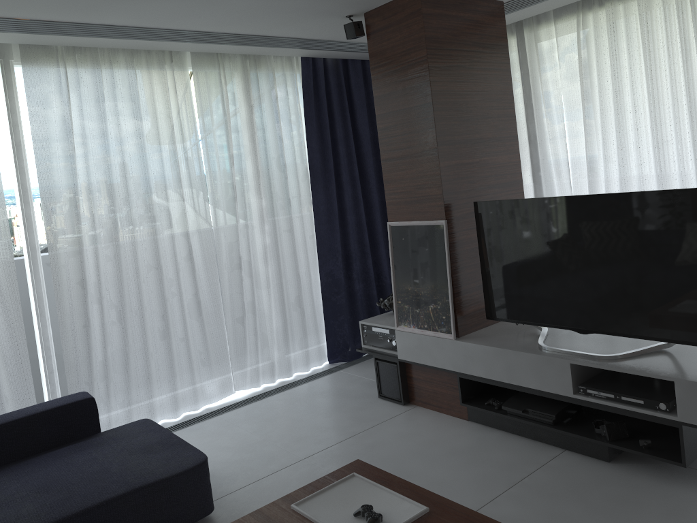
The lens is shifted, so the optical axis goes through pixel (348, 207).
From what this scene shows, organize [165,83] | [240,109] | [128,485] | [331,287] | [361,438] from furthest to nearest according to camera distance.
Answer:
1. [331,287]
2. [240,109]
3. [165,83]
4. [361,438]
5. [128,485]

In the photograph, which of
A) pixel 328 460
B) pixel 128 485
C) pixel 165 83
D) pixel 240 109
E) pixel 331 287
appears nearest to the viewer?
pixel 128 485

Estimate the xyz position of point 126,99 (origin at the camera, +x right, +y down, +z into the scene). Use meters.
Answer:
(-1.51, -0.74, 4.07)

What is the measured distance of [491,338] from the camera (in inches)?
136

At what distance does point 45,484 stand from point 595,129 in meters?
3.96

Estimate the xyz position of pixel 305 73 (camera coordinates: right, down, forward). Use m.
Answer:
(-0.36, -1.11, 4.97)

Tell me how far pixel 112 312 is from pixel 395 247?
191cm

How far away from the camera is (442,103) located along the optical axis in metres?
3.54

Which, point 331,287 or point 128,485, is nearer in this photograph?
point 128,485

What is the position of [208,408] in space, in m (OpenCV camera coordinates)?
(-1.01, 1.44, 4.32)

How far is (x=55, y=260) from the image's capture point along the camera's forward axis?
12.3 feet

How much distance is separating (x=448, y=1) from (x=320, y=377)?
115 inches

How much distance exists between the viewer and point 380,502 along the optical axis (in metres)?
2.15

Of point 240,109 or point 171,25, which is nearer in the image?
point 171,25

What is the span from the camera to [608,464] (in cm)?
288

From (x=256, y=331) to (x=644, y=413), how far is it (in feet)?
9.13

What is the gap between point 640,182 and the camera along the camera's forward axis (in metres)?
4.10

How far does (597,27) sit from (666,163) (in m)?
1.07

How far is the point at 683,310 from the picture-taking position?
2688 mm

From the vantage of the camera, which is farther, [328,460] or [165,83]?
[165,83]

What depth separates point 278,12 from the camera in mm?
3611

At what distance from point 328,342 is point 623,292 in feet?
8.92

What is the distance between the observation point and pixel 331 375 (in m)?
4.72
